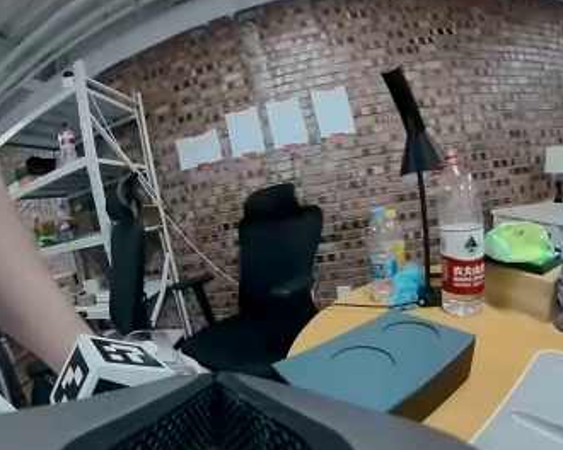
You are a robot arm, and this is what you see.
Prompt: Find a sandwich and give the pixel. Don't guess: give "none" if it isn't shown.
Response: none

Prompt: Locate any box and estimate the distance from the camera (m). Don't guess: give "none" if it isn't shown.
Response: (383, 357), 0.3 meters

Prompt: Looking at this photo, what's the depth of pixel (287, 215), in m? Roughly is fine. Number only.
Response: 1.3

